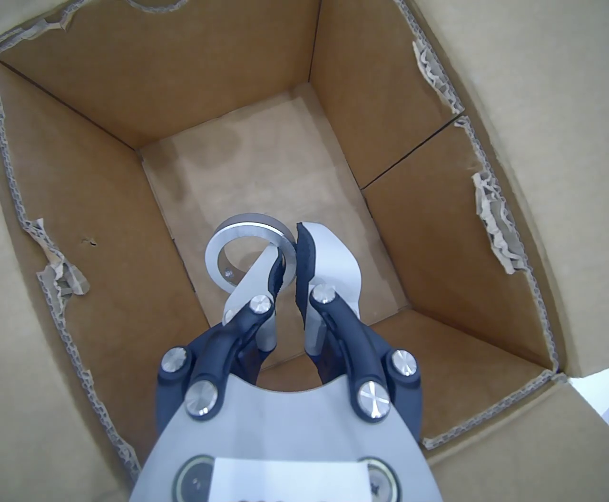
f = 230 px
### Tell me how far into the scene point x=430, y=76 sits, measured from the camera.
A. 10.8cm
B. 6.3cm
A. 10.8cm

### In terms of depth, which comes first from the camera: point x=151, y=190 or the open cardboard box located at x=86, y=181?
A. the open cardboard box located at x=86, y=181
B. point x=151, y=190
A. the open cardboard box located at x=86, y=181

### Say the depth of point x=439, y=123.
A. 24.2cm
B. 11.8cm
B. 11.8cm

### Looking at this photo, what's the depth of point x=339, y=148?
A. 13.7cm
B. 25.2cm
B. 25.2cm

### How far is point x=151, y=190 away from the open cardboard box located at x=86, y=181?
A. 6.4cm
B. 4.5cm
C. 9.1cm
C. 9.1cm

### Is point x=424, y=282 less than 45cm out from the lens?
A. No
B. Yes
B. Yes

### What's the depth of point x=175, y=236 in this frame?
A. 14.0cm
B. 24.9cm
B. 24.9cm

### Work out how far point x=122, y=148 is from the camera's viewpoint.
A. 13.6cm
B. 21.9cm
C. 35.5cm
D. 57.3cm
B. 21.9cm

